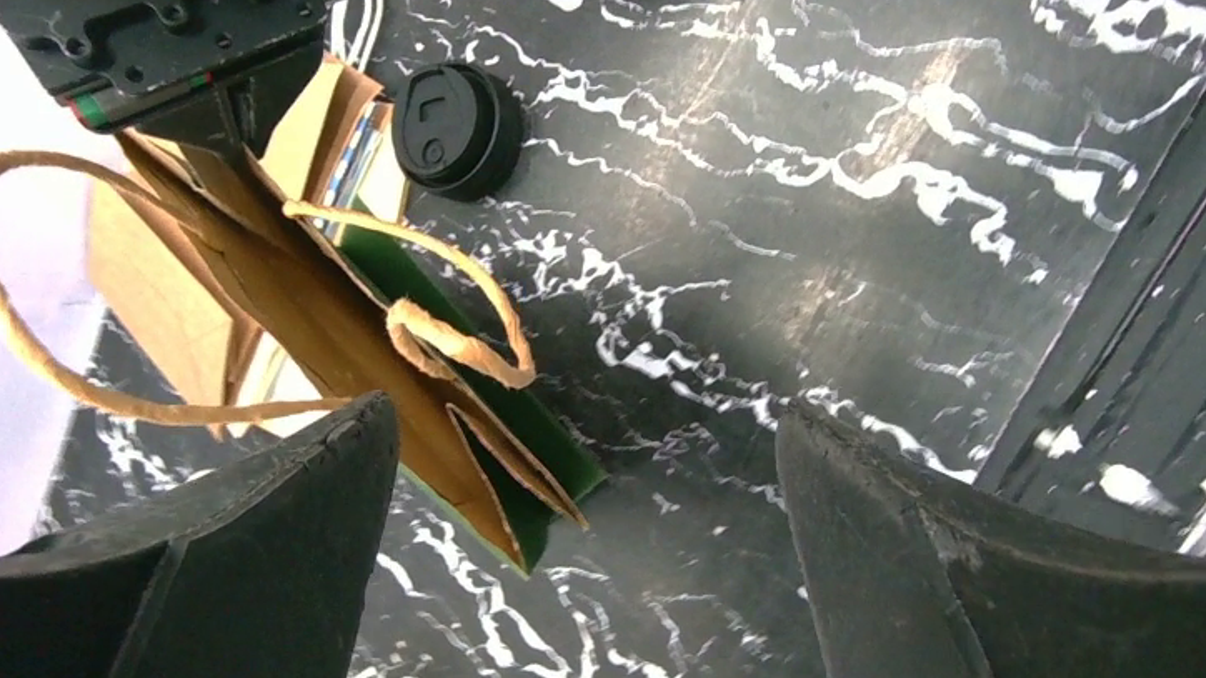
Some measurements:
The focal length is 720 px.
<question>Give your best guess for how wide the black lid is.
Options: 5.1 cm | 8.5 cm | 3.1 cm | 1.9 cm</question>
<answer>8.5 cm</answer>
